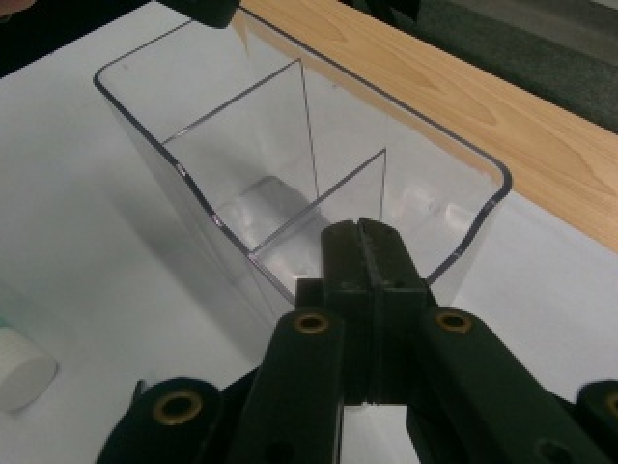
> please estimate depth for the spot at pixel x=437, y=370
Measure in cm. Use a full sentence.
The range from the camera to the spot at pixel x=437, y=370 is 6.4 cm.
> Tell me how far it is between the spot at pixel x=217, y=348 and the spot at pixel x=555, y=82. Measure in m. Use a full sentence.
Measured point to point, the spot at pixel x=217, y=348 and the spot at pixel x=555, y=82 are 1.321 m apart.
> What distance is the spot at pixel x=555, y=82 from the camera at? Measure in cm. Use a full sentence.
From where the picture was taken, the spot at pixel x=555, y=82 is about 117.3 cm away.
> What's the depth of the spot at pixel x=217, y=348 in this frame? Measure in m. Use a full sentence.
The distance from the camera to the spot at pixel x=217, y=348 is 0.192 m.
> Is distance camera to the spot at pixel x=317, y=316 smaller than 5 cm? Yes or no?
No
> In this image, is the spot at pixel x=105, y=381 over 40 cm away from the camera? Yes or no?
No
